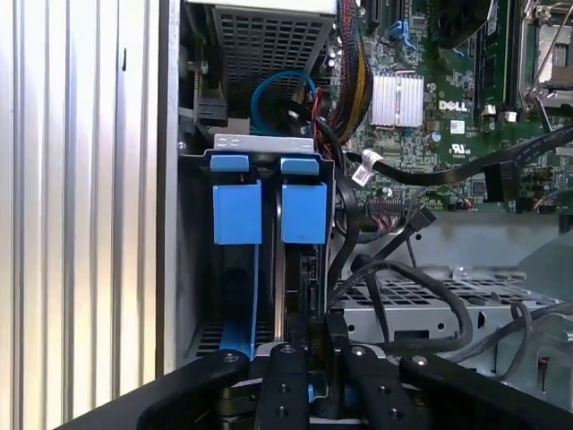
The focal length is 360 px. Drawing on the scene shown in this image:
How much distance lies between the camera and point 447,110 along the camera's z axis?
0.997 feet

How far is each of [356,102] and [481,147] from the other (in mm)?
153

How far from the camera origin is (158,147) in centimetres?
13.8

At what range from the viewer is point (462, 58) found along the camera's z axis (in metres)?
0.303

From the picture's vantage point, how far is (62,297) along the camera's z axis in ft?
0.957

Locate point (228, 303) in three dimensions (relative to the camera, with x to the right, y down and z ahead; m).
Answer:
(-0.048, 0.070, 0.294)

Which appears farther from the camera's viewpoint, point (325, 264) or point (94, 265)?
point (94, 265)

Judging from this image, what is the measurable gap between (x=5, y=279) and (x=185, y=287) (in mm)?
201

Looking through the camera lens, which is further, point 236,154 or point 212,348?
point 212,348

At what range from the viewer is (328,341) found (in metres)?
0.137

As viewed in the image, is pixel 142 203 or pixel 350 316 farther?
pixel 142 203

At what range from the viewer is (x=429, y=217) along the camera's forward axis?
280 mm

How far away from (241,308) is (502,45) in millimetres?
297

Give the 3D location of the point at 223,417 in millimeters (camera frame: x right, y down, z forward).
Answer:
(-19, 59, 105)

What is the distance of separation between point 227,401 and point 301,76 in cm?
17.3

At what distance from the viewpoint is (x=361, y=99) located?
0.226 meters

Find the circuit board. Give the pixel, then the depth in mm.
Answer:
[448, 134], 306 mm

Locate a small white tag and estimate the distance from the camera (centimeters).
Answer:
(369, 161), 21.1 centimeters

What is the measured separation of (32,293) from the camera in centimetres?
28.8

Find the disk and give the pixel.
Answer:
(304, 212)
